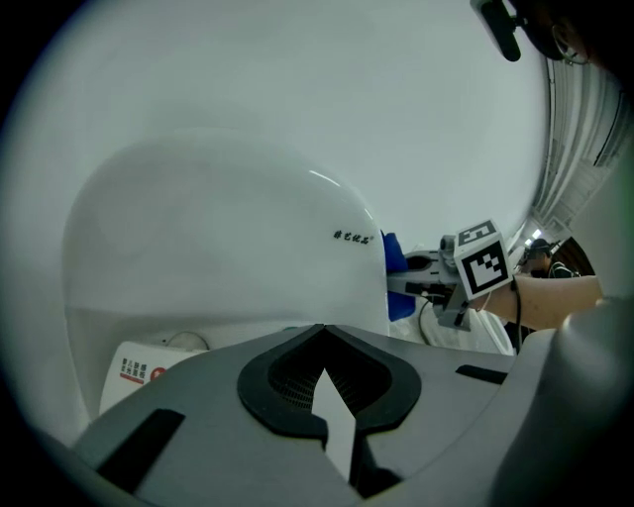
A string stretched from pixel (423, 329) to pixel (437, 310) would measure 0.951m.
A string stretched from pixel (427, 188) to pixel (323, 213) would measure 0.718m.
A string stretched from pixel (320, 145) to pixel (330, 272) would measure 0.400m.
The distance from the camera to pixel (341, 292) is 0.193m.
Looking at pixel (323, 213) and pixel (423, 329), the camera sits closer to pixel (323, 213).
From the viewpoint of this photo, pixel (427, 188) is 0.585m away.
Of pixel (320, 145) and pixel (330, 272), the camera is farther from pixel (320, 145).
